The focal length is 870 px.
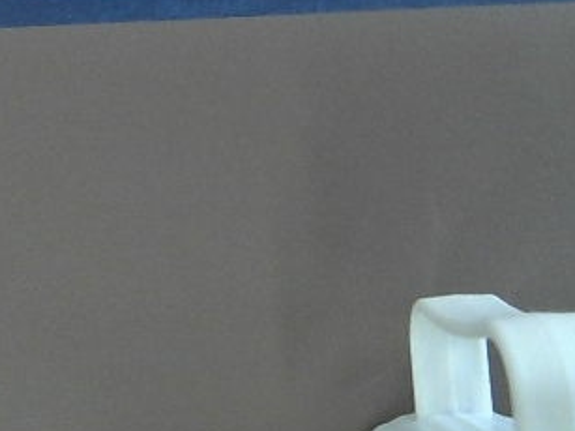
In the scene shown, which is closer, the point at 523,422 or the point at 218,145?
the point at 523,422

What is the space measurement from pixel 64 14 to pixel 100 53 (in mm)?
14

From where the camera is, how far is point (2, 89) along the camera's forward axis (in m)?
0.224

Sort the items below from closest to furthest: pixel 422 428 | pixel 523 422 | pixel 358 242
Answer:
pixel 523 422
pixel 422 428
pixel 358 242

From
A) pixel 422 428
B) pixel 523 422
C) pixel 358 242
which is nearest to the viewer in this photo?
pixel 523 422

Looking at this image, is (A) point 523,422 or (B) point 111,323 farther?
(B) point 111,323

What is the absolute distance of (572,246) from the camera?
0.779ft

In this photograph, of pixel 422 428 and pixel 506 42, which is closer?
pixel 422 428

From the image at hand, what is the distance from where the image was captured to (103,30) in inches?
8.95

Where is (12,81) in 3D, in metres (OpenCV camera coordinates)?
(-0.073, -0.036, 0.224)

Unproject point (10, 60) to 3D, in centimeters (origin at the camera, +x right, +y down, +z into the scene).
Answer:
(-7.3, -4.1, 22.4)

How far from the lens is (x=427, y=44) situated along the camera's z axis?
0.773 feet

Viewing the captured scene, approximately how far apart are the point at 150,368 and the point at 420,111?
98 mm

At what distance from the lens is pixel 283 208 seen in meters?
0.230

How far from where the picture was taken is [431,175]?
0.770 feet

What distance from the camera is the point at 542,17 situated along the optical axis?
239 mm

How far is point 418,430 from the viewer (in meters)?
0.210

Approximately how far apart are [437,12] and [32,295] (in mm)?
131

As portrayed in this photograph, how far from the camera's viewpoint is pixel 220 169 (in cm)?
22.9

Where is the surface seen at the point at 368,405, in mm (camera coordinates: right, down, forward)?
(20, 49, 231)

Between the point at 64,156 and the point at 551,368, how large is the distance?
5.19 inches

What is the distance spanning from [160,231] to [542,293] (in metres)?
0.101

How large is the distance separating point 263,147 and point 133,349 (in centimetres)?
6.3
